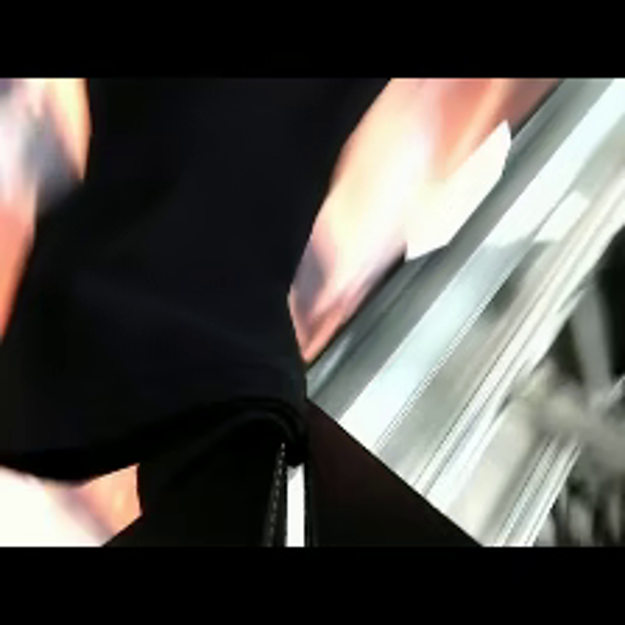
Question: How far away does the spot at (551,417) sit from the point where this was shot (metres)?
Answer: 0.49 m

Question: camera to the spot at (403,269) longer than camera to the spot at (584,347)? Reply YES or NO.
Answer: NO

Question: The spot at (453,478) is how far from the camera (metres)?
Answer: 0.49 m

